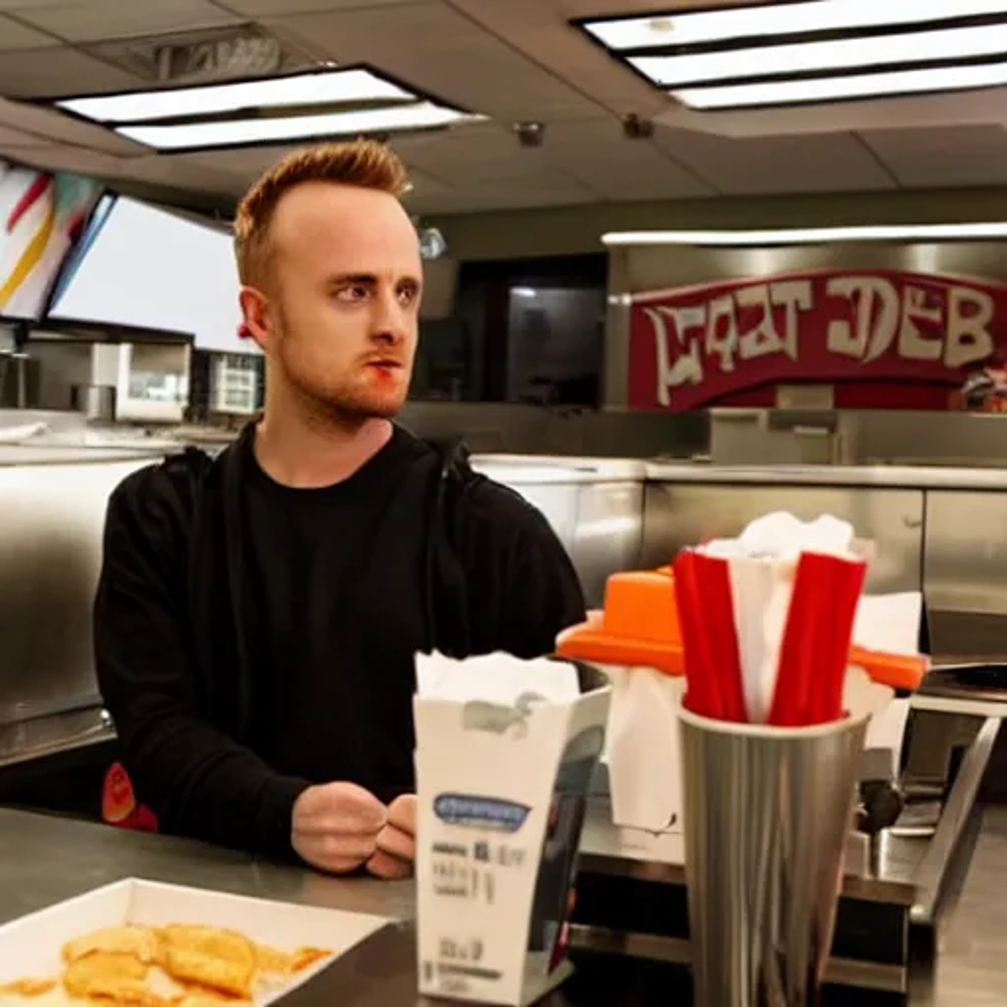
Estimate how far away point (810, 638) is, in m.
0.736
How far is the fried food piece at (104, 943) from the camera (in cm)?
99.0
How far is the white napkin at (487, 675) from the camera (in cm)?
84.7
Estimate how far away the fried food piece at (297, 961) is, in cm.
98.4
